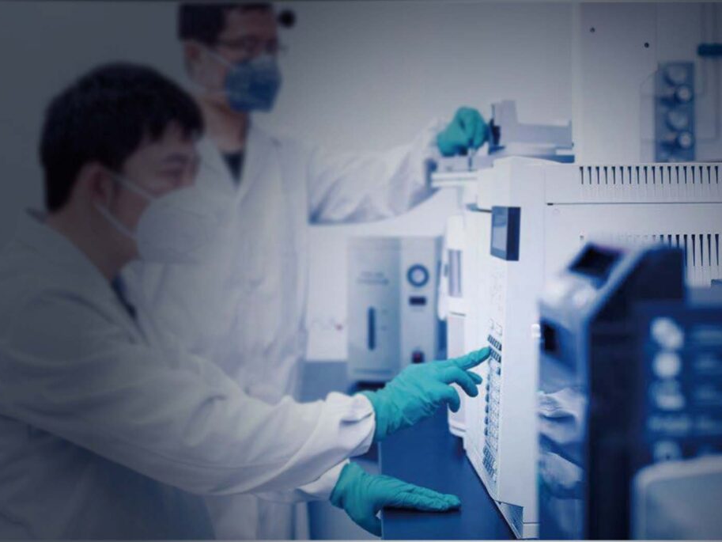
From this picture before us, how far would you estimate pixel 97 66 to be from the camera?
145cm

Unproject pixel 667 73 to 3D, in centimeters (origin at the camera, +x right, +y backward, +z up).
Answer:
(62, -141, 40)

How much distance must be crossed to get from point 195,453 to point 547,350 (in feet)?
2.07

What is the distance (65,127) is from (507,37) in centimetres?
100

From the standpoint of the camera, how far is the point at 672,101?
4.64 feet

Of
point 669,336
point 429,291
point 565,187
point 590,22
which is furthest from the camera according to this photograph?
point 429,291

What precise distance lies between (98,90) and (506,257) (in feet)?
2.93

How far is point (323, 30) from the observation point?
5.20ft

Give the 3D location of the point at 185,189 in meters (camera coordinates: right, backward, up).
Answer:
(-0.37, -1.47, 0.17)

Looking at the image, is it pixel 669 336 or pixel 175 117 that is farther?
pixel 175 117

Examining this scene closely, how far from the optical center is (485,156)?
1540mm

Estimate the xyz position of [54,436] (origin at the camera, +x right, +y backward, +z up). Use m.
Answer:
(-0.56, -1.26, -0.30)

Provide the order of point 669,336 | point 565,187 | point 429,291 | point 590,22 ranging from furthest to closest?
point 429,291 → point 590,22 → point 565,187 → point 669,336

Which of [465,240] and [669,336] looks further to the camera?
[465,240]

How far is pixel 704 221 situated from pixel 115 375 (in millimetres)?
1052

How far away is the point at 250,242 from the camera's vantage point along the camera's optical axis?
1.66 meters

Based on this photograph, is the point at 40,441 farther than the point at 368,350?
No

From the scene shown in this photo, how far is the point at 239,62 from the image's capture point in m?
1.54

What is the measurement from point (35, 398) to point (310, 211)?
0.78 m

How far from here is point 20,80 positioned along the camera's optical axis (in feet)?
4.79

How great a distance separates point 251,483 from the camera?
1249 mm

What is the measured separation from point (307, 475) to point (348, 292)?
56 centimetres

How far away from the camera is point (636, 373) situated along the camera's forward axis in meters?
0.93
